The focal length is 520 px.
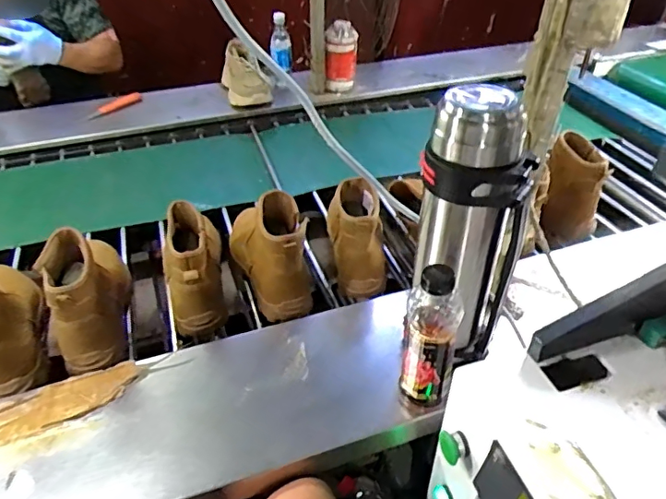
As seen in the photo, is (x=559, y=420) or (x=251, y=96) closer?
(x=559, y=420)

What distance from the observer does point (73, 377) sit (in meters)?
0.746

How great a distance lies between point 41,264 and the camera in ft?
2.408

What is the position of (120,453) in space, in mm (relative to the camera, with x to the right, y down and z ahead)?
(-270, 259, 673)

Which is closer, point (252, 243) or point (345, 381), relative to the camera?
point (345, 381)

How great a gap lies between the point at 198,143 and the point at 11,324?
733mm

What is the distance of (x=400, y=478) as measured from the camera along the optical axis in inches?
47.19

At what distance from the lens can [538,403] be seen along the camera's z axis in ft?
1.851

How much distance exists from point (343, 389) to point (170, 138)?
87.3 centimetres

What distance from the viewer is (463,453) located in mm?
608

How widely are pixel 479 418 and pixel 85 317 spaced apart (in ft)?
1.758

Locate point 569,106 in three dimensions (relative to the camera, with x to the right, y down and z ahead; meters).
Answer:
(0.732, -0.442, 1.609)

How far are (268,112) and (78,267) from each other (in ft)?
2.664

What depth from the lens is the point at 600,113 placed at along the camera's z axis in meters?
1.564

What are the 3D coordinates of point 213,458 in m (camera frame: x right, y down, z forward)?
(-0.148, 0.259, 0.652)

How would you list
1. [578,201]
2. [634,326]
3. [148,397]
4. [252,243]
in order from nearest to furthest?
[634,326] < [148,397] < [252,243] < [578,201]

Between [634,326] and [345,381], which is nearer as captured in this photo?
[634,326]

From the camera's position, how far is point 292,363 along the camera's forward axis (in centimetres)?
77.7

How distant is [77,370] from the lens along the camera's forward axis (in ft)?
2.497

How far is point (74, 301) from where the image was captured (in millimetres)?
712

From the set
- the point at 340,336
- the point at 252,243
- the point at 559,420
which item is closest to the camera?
the point at 559,420

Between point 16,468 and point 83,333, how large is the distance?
0.181 metres

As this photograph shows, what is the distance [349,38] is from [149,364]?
1.063 metres
